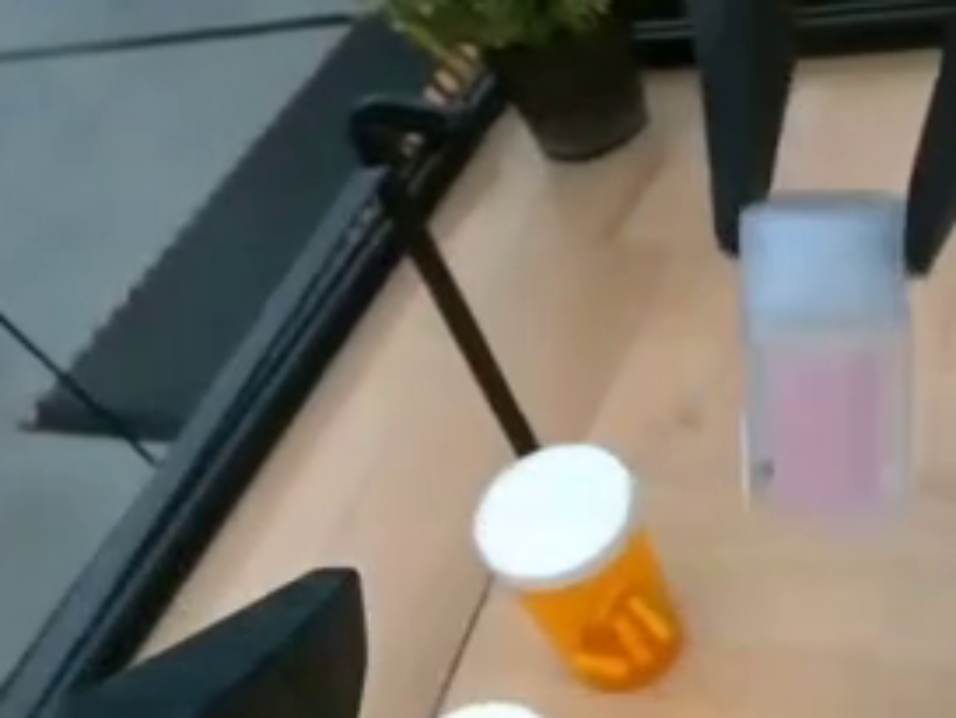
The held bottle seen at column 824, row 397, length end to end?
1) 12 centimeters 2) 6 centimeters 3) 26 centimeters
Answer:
2)
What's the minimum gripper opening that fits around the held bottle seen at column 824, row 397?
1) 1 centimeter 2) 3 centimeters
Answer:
2)
